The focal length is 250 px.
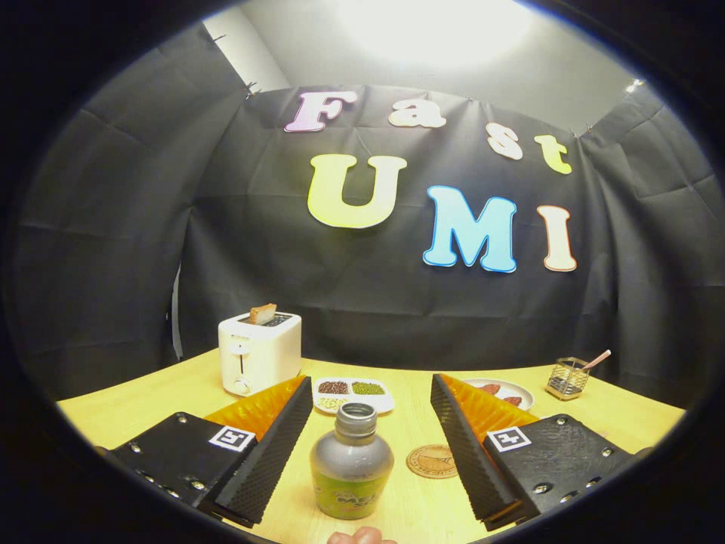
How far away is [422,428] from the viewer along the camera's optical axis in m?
0.30

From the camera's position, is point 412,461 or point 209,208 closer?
point 412,461

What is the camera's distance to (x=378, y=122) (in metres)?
0.81

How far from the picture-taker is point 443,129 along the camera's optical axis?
799 millimetres

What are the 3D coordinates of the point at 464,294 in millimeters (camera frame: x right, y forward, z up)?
(312, 715, -77)

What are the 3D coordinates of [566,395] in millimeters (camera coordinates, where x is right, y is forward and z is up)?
(446, 336, -309)

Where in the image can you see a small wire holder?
(566, 378)

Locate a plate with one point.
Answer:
[502, 393]

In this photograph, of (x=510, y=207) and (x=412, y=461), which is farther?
(x=510, y=207)

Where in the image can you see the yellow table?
[134, 408]

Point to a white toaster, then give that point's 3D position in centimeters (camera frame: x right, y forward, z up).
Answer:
[258, 353], at (-17.7, 37.0, -15.5)

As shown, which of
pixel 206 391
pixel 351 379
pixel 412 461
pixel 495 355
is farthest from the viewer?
pixel 495 355

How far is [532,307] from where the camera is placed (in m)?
0.70

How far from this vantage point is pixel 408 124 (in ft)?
2.66

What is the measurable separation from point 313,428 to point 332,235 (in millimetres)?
598

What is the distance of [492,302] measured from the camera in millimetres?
709

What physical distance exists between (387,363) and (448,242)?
46.8 centimetres

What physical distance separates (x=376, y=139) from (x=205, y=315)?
0.95 metres

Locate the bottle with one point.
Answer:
[350, 463]

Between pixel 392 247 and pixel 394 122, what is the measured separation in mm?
605

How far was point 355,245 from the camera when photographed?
74.1cm

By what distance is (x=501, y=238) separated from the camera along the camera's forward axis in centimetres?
73.3

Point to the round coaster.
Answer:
[434, 461]
